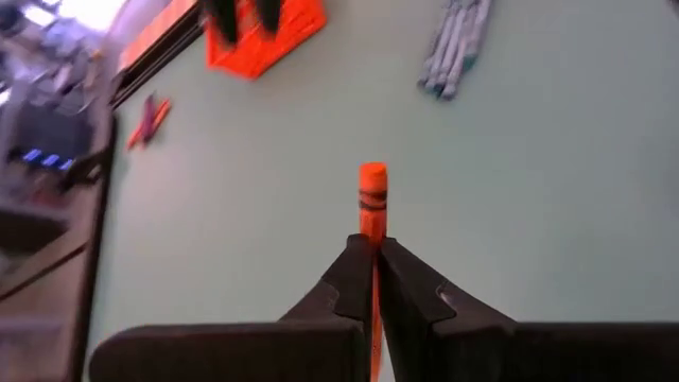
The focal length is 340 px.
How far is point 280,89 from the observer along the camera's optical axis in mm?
415

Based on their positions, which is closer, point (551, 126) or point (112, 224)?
point (551, 126)

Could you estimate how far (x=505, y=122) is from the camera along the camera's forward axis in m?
0.25

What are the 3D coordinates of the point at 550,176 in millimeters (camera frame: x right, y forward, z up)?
(136, 224, 12)

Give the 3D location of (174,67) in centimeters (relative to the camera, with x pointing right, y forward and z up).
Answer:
(-29.8, 60.5, 22.6)

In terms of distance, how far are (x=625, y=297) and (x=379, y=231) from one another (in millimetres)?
171

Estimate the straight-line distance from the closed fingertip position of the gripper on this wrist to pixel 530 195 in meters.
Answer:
0.17

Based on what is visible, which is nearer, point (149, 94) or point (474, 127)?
point (474, 127)

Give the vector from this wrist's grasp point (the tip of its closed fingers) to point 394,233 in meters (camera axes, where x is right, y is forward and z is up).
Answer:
(0.031, 0.164, -0.012)

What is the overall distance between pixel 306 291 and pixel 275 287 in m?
0.04

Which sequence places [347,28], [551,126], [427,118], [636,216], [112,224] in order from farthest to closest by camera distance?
[112,224], [347,28], [427,118], [551,126], [636,216]

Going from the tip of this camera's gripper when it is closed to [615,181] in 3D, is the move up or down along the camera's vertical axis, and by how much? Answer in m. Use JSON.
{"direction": "up", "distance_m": 0.027}

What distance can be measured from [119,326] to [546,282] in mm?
505

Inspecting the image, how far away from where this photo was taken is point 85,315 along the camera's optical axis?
499 mm

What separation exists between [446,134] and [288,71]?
0.757ft

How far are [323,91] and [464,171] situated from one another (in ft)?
0.61

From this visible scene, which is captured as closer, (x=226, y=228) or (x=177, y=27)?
(x=226, y=228)

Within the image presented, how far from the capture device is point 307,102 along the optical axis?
0.38 metres

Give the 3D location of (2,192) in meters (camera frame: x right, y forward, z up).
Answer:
(-2.072, 2.078, 0.016)

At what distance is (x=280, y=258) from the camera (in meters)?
0.33

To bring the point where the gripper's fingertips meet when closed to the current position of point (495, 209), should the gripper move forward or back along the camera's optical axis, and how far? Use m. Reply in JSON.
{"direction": "forward", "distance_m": 0.127}

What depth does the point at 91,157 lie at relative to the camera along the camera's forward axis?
0.60 meters

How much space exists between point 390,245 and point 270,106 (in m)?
0.35

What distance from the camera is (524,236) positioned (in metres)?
0.22

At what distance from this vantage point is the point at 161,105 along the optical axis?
577mm

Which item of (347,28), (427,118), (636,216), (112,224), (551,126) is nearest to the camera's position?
(636,216)

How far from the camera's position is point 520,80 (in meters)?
0.25
